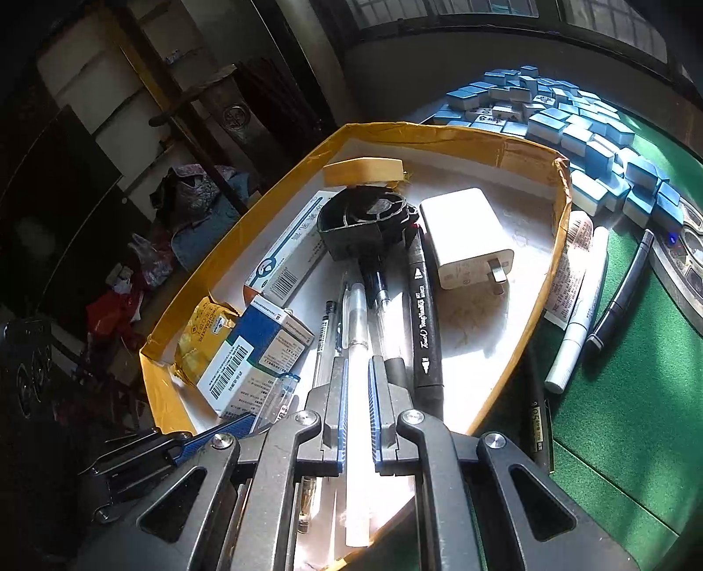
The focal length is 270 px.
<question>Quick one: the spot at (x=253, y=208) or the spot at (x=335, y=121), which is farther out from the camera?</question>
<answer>The spot at (x=335, y=121).</answer>
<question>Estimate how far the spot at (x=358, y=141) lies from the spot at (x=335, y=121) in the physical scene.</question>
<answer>154.1 cm.</answer>
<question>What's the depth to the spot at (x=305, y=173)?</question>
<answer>24.4 cm.</answer>
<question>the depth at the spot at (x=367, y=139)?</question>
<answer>24.6 cm.</answer>
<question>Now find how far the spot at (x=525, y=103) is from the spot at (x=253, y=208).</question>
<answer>35.8 cm.</answer>
